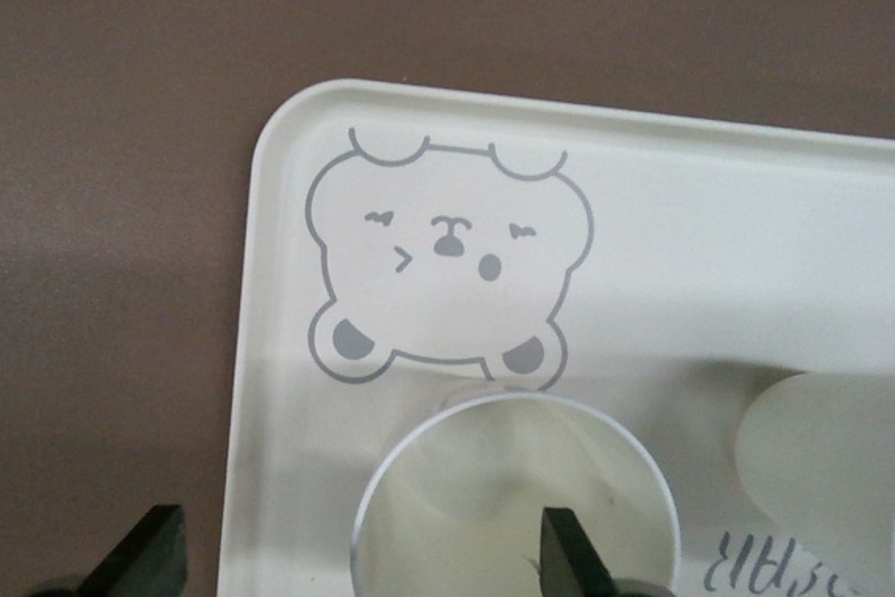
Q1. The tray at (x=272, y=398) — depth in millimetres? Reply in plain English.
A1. Measured from the camera, the tray at (x=272, y=398) is 217 millimetres away.

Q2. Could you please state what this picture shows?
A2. The picture shows a white tray with a grey cartoon bear printed on it, holding a pale round container, with dark gripper fingers visible at the lower edge.

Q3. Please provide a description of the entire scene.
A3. A white tray with rounded corners and a raised rim rests on a brown surface, and a grey cartoon bear face is printed upside down near its corner. A pale, open round container stands on the tray, and another smooth white object is partly visible to the right. Two dark gripper fingers extend into the view from the bottom.

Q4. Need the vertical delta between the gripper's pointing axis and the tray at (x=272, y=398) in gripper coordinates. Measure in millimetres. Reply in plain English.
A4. In the wrist view, the vertical jog that puts the tool tip in line with the tray at (x=272, y=398) is 27 millimetres up.

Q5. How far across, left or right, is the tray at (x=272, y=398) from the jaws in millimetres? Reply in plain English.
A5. Laterally, the tray at (x=272, y=398) lies away from the gripper tips by 36 millimetres left.

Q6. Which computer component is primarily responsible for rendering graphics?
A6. The graphics processing unit.

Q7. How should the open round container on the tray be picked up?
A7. It should be grasped gently by its rim or sides and kept upright.

